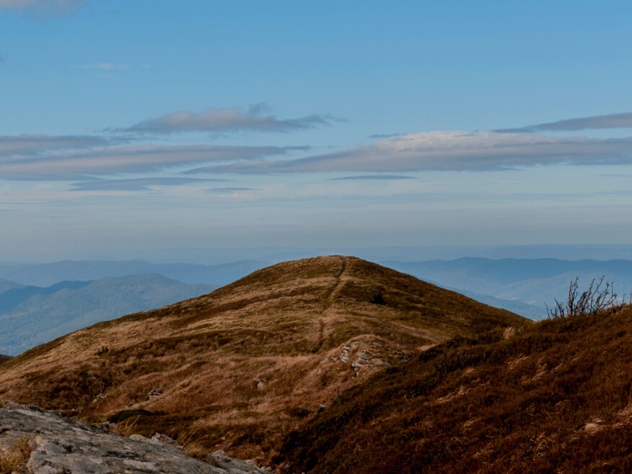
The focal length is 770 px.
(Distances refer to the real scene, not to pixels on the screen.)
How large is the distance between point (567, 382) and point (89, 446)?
18515mm

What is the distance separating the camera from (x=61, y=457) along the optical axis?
34.1 ft

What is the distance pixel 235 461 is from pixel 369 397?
683 inches

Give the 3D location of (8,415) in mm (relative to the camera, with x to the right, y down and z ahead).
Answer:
(-5649, 3288, 13184)

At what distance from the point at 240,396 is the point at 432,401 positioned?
24.5m

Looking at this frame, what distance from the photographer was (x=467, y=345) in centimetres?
3435

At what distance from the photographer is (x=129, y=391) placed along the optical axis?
62.5 m

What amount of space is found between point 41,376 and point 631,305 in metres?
54.5

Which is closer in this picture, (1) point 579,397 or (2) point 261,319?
(1) point 579,397

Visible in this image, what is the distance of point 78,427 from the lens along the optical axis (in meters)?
14.1

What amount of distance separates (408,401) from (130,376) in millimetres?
42860

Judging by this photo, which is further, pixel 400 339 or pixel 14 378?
pixel 14 378

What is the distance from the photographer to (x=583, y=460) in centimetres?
2027

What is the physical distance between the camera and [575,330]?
31.3 m

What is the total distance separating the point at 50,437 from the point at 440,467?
47.3 ft

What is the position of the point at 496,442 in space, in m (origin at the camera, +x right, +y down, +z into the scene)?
(5.22, 6.16, 23.20)

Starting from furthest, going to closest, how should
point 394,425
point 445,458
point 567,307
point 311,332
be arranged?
point 311,332, point 567,307, point 394,425, point 445,458

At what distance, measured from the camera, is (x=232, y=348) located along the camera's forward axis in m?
69.4

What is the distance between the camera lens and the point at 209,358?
2650 inches

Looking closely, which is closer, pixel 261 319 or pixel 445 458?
pixel 445 458

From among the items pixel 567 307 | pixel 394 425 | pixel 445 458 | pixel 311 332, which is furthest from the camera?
pixel 311 332

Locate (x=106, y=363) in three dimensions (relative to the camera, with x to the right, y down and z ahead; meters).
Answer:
(-20.38, 12.34, 71.37)

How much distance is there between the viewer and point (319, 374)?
4908 centimetres
